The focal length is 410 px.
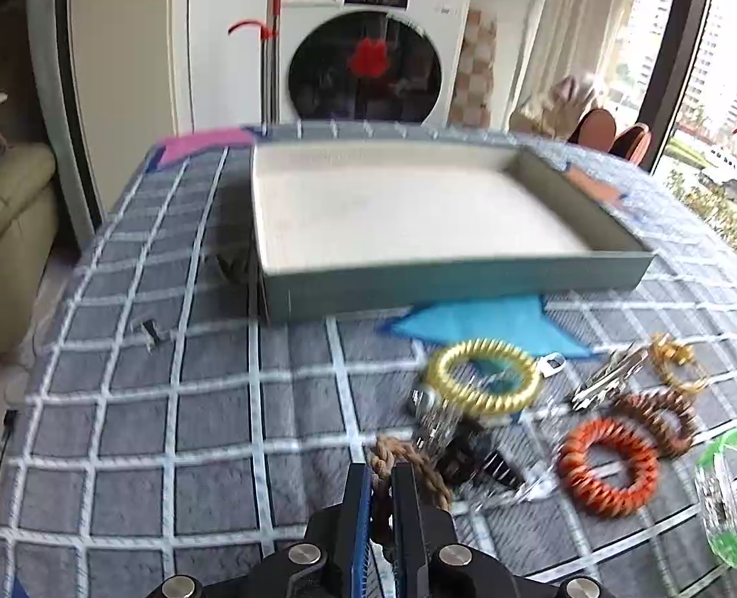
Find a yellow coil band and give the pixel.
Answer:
(479,373)

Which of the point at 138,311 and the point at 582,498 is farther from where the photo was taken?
the point at 138,311

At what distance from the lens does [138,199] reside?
1.092ft

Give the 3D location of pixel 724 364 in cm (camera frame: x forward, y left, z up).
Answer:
(23.1, -28.3, -3.6)

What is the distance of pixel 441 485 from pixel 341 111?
1298 millimetres

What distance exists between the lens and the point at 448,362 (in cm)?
20.2

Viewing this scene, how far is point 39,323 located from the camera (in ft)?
2.919

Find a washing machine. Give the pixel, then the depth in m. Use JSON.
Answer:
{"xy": [370, 64], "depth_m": 1.141}

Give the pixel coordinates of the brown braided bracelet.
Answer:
[411,459]

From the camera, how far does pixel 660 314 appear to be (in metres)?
0.265

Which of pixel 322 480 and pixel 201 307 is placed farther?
pixel 201 307

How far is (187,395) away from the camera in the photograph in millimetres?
180

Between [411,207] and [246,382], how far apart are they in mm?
202

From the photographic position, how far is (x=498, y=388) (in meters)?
0.194

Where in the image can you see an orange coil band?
(608, 466)

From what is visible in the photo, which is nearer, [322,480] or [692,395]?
[322,480]

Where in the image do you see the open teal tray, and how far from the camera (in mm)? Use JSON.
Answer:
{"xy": [444, 286], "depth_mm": 229}

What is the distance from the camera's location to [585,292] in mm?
269

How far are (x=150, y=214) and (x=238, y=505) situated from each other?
0.267m

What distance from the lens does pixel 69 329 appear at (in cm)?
20.6

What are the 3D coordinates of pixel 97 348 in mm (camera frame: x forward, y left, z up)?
(199, 158, -22)

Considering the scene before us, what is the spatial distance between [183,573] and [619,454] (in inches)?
8.26
